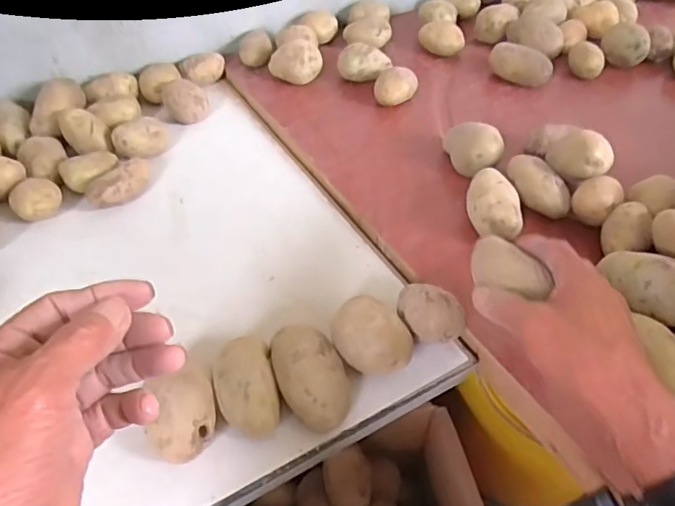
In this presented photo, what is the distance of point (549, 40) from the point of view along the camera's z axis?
32.30 inches

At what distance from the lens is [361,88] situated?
78.7 cm

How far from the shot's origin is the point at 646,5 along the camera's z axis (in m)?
1.024

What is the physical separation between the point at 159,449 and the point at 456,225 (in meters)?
0.356

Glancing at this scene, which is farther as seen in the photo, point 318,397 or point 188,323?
point 188,323

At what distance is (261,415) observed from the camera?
440 mm

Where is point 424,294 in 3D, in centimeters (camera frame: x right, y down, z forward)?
(7.4, 3.5, 49.2)

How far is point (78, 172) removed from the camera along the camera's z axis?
63.7 cm

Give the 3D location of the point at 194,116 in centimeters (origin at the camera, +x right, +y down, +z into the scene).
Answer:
(-18.3, -17.4, 73.3)

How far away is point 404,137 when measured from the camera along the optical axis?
2.328 feet

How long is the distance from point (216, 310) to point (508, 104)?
0.488m

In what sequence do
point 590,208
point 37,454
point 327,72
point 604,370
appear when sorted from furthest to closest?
point 327,72 → point 590,208 → point 604,370 → point 37,454

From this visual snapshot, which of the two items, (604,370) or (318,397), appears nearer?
(604,370)

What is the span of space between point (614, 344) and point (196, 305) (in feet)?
1.190

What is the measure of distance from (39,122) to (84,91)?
0.274ft

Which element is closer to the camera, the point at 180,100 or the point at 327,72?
the point at 180,100

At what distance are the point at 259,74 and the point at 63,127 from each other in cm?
27.7

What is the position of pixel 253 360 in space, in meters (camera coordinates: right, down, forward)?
(-0.067, 0.086, 0.460)

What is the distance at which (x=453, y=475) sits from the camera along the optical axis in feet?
2.029

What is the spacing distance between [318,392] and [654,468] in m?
0.227

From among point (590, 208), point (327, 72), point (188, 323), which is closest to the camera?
point (188, 323)

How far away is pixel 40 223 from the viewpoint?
0.617m

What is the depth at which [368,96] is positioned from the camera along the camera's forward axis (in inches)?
30.52
